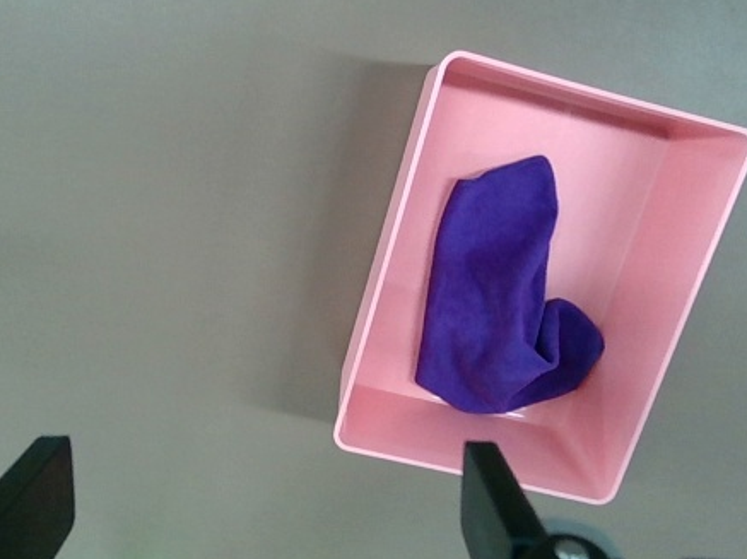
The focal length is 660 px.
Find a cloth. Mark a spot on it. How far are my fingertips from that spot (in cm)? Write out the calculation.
Where the fingertips would meet: at (275, 455), depth ≈ 16.4 cm
Cloth: at (493, 298), depth ≈ 57.7 cm
Forward = object depth - fingertip depth = 57.7 - 16.4 = 41.3 cm
Right of the fingertips ≈ 16.3 cm
Down from the fingertips ≈ 1.3 cm
Distance = √(forward² + right² + down²) = √(41.3² + 16.3² + 1.3²) = 44.4 cm
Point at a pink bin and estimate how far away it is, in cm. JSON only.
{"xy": [691, 264], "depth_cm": 50.9}
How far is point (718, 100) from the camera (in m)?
0.57
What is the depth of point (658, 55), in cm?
55.9
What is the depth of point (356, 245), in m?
0.59
